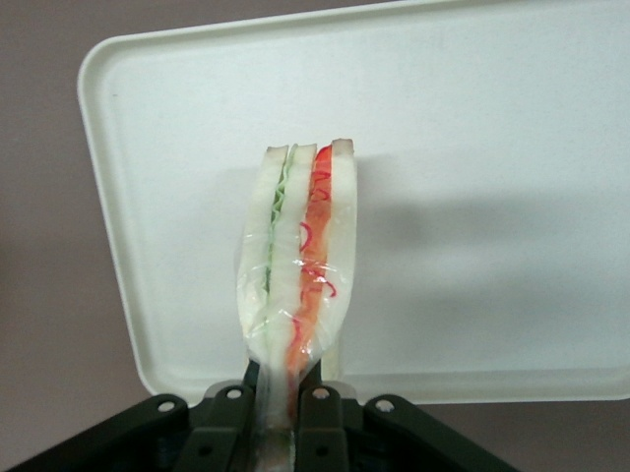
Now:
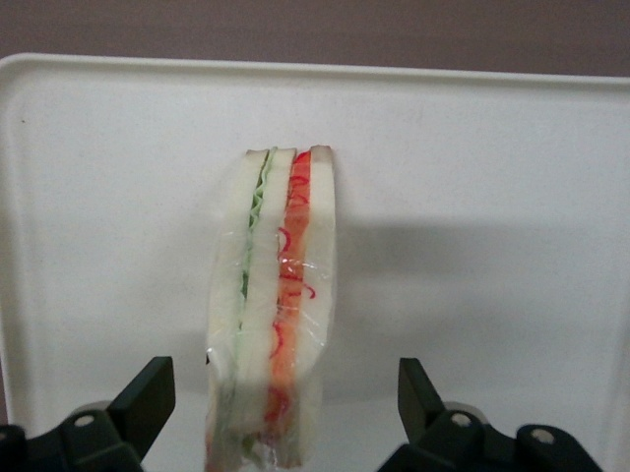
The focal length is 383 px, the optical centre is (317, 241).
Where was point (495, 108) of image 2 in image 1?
[511, 22]
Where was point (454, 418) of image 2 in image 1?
on the gripper
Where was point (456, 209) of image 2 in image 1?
[481, 122]
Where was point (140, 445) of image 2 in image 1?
on the gripper
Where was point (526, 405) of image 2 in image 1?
[563, 295]
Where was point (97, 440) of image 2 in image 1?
on the gripper
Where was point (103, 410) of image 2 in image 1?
on the gripper
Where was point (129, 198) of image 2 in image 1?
[202, 147]
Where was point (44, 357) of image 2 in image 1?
[151, 286]
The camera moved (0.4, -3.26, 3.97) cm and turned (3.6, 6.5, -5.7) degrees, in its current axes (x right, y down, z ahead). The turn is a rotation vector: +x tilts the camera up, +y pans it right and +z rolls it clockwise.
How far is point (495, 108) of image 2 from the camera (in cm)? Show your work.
Match in image 1: (511, 22)
Lens distortion: small
Without the rotation = (511, 22) rotated by (-3.6, -6.5, 5.7) degrees = (472, 79)
Parallax in y = 79 - 108 = -29 px
Pixels from centre = 79 - 241 = -162 px
Depth = (focal length · move down - pixels from centre · move ahead) / parallax = (383 · (-3.26) - (-162) · 3.97) / (-29) = (-1248.58 - (-643.14)) / (-29) = -605.44 / (-29) = 20.9 cm
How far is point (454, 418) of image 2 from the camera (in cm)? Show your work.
Match in image 1: it moves with the camera, so can't triangulate
Estimated depth ≈ 10.4 cm
